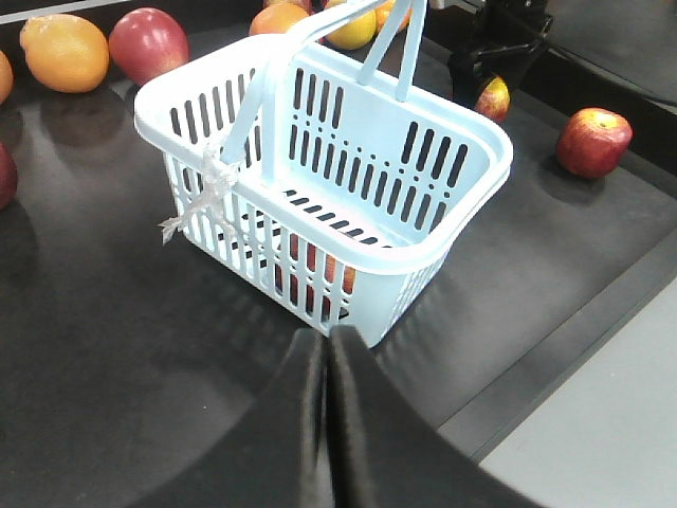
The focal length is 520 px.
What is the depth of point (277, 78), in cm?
30.3
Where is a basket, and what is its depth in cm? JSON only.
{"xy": [325, 177], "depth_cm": 56.8}
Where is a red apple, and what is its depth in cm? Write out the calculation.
Position in the image: (146, 41)
Opposite edges: (113, 60), (180, 26)
Apparent size = sqrt((180 - 113)^2 + (60 - 26)^2) = 75 px
Actual size ≈ 9.3 cm
Distance = focal length * actual size / apparent size = 520 * 9.3 / 75 = 64.5 cm
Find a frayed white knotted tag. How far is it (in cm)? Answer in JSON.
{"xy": [217, 179], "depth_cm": 35.1}
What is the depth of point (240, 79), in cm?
50.0
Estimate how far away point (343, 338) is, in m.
0.109
